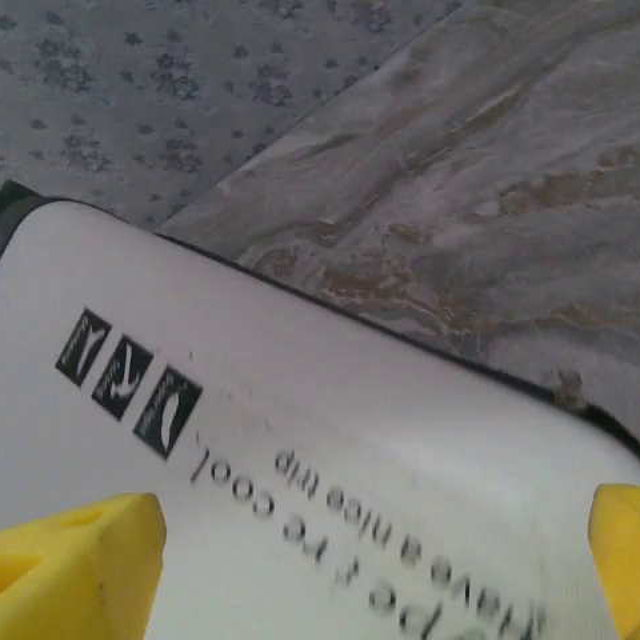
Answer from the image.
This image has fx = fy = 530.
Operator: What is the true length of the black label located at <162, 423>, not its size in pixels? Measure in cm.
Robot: Roughly 2.6 centimeters
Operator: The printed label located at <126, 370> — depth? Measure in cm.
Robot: Roughly 19.2 centimeters
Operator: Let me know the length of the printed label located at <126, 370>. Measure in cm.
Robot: Roughly 2.6 centimeters
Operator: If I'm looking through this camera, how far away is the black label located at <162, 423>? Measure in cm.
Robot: Roughly 17.8 centimeters
